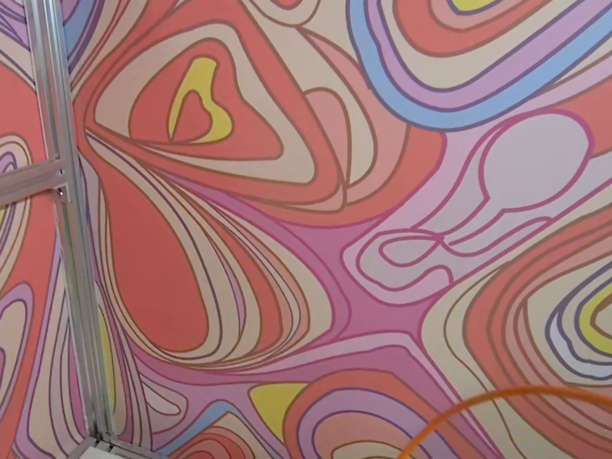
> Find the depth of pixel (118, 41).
Approximately 605mm.
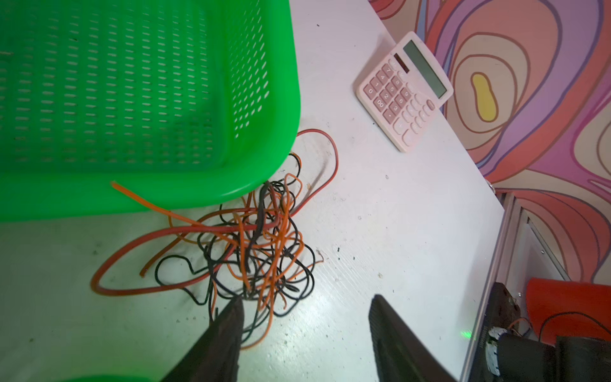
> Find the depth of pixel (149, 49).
Approximately 194mm.
